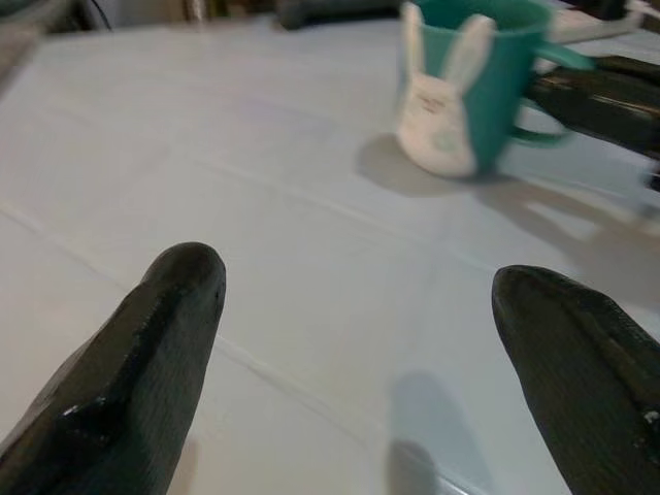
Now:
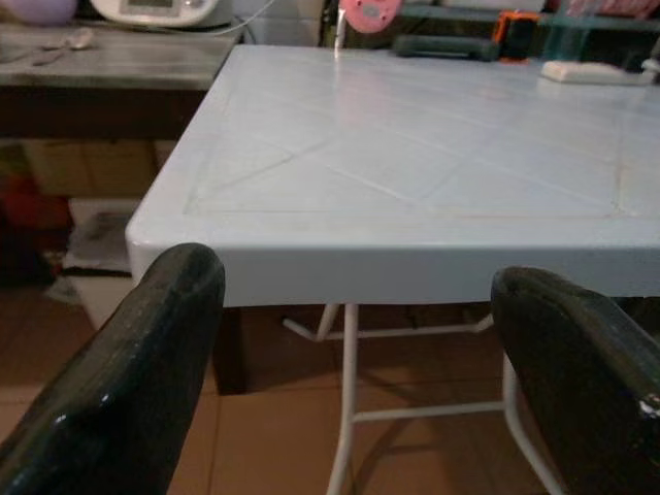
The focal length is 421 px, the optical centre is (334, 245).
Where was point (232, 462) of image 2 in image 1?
out of view
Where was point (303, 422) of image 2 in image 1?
out of view
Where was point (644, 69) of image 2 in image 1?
[627, 11]
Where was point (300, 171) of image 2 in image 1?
out of view
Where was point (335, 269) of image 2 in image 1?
out of view
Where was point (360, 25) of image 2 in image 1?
out of view
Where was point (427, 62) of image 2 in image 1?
[325, 36]
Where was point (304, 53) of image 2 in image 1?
[139, 45]
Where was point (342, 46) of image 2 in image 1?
[206, 16]
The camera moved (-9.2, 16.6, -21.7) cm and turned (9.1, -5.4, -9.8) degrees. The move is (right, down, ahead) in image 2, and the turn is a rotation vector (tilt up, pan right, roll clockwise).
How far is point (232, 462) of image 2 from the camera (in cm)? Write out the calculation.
In image 1: out of view, so can't triangulate
Depth ~ 84.8 cm
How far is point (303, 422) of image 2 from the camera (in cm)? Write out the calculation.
In image 1: out of view, so can't triangulate
Depth ~ 92.9 cm
